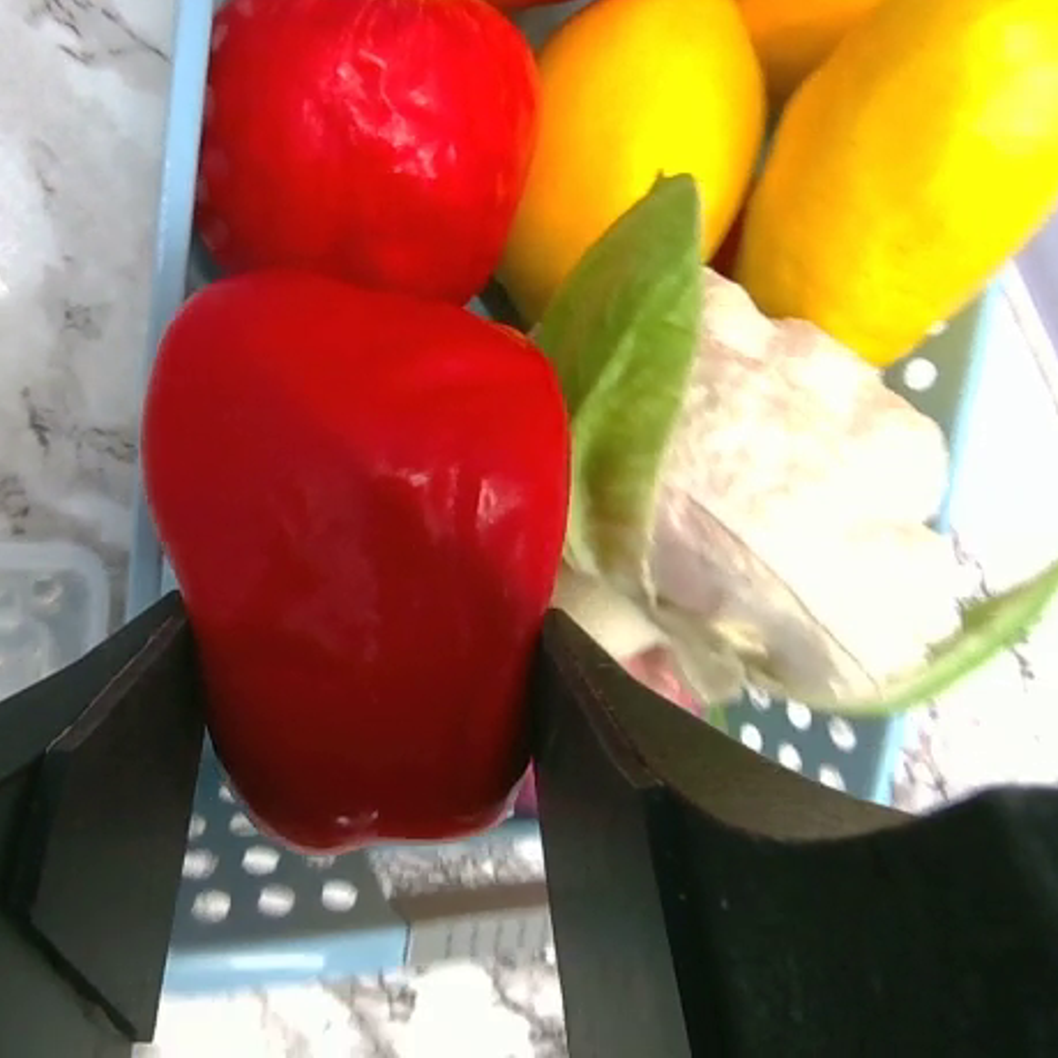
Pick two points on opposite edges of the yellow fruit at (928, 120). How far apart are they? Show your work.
Physical span ≈ 5.8 cm
Opposite edges: (842, 44), (1043, 223)
Span in pixels = sqrt((1043 - 842)^2 + (223 - 44)^2) = 269 px
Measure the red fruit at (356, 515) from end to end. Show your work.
Physical span ≈ 8.1 cm
Opposite edges: (356, 289), (356, 844)
Span in pixels = 844 - 289 = 555 px
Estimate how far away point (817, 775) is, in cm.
26.6
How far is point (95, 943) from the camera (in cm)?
9.3
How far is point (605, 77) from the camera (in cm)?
20.5
